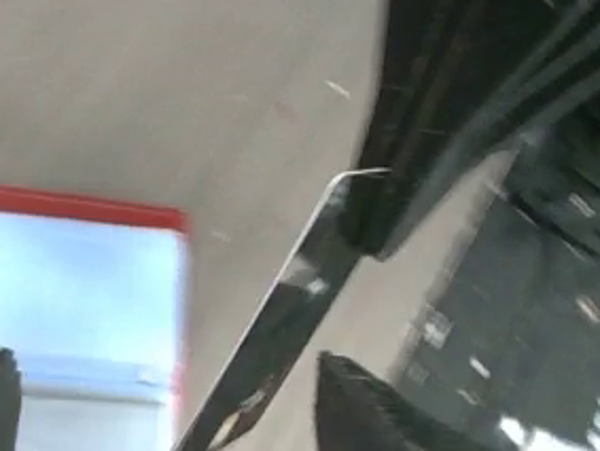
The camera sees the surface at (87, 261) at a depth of 36.7 centimetres.
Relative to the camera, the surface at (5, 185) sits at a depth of 37.1 centimetres.
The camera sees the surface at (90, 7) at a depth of 41.9 centimetres.
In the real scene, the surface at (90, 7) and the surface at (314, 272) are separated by 27.8 centimetres, point to point.
